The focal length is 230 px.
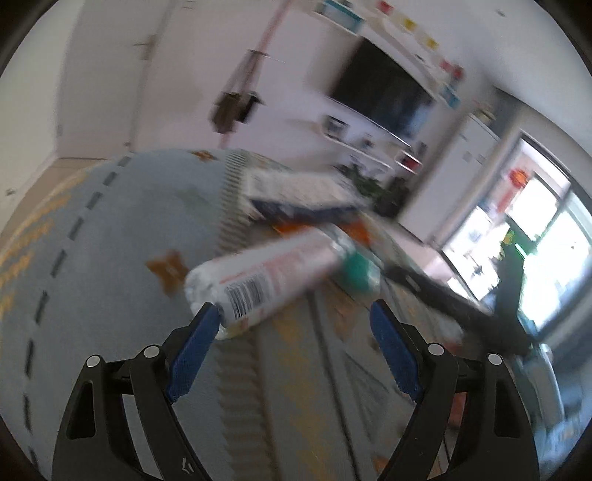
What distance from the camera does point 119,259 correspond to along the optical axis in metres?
0.135

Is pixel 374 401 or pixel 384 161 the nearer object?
pixel 374 401

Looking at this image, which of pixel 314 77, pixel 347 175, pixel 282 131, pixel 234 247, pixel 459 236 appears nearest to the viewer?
pixel 234 247

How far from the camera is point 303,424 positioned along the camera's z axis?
11.9 cm

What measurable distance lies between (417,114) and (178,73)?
209.9cm

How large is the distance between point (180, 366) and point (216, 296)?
0.182 ft

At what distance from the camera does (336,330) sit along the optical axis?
0.193 m

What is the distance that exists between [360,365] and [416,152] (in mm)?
2617

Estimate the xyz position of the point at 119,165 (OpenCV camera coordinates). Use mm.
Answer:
(-205, -92, 195)

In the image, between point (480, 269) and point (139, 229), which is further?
point (480, 269)

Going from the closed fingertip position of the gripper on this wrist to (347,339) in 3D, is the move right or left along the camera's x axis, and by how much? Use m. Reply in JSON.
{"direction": "right", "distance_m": 0.048}

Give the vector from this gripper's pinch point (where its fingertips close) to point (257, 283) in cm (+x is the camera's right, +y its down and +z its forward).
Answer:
(-2.3, -1.0, 0.9)

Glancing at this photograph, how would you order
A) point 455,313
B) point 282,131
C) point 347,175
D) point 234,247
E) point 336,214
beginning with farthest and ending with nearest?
point 347,175
point 282,131
point 336,214
point 234,247
point 455,313

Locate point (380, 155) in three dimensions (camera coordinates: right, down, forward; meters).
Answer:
(0.864, -0.896, 2.062)

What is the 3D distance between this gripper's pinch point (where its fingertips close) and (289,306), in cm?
6.2

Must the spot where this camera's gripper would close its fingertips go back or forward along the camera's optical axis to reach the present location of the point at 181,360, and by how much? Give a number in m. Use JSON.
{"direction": "back", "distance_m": 0.064}

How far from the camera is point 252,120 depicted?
58.67 inches

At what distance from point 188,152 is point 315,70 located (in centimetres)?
156.6

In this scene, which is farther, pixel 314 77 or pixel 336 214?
pixel 314 77

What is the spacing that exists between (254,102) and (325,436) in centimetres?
150.6

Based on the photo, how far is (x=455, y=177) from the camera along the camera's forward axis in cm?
199.6

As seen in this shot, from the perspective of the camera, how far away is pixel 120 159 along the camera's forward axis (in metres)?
0.201

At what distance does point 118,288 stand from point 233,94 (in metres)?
1.366

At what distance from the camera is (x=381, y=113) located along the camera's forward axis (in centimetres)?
165.4

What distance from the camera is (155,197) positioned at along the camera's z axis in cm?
19.5

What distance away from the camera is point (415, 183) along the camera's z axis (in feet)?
8.026

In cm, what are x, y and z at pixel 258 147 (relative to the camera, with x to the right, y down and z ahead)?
(-28.9, -76.9, 167.7)
